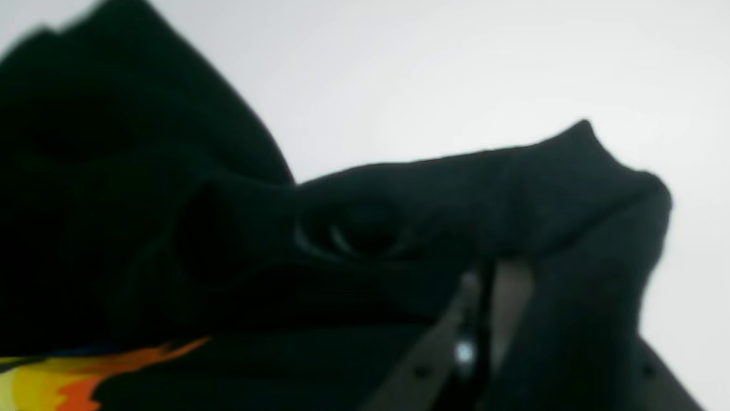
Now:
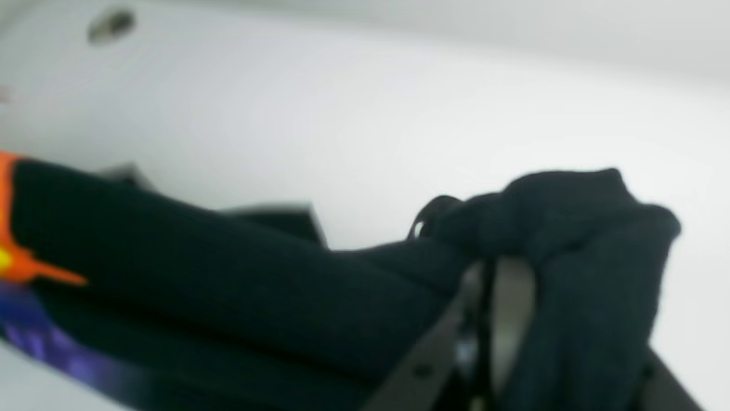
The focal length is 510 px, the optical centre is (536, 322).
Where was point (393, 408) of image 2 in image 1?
on the gripper
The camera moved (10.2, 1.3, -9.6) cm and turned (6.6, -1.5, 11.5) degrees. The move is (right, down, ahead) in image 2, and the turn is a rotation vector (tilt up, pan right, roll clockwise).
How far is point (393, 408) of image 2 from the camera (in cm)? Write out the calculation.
Same point in image 1: it moves with the camera, so can't triangulate
Estimated depth ~ 8.3 cm
